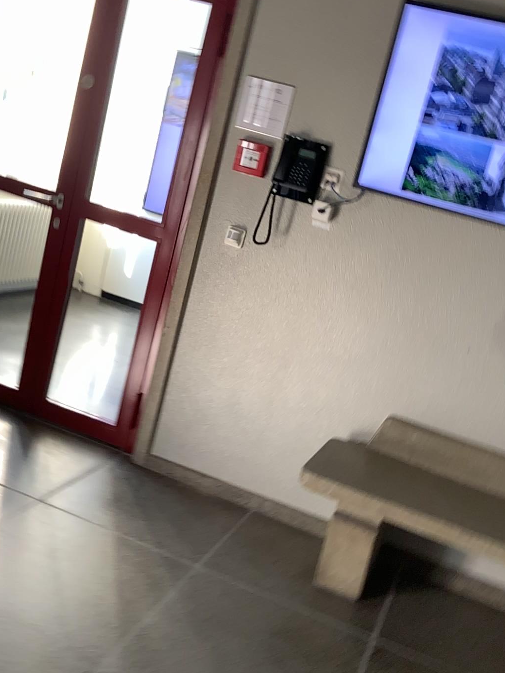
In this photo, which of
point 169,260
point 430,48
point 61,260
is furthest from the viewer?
point 61,260

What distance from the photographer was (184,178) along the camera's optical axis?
3.49 meters

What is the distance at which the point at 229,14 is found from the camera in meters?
3.32

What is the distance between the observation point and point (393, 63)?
309 centimetres

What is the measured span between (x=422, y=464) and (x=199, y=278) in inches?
49.1

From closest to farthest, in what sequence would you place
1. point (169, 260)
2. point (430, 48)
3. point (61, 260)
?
point (430, 48) < point (169, 260) < point (61, 260)

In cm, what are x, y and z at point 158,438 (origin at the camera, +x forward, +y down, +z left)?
(368, 47, 43)

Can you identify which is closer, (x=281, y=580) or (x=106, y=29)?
(x=281, y=580)

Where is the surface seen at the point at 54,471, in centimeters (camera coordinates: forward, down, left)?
(344, 58, 84)

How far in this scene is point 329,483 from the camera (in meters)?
2.93

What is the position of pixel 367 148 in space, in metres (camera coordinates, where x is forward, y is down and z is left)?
(3.19, -0.76, -0.46)

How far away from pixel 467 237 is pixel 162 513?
65.7 inches

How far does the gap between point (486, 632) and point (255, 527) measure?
1016 mm

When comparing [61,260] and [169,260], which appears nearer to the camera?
[169,260]

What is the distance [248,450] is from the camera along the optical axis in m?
3.54

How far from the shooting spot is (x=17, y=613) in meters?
2.45

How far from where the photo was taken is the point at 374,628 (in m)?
2.87

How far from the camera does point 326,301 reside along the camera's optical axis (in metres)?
3.34

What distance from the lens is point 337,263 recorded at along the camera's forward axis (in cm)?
331

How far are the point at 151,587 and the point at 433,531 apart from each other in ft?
3.27

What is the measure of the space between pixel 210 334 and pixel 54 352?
1.05m

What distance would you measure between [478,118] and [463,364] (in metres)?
0.96
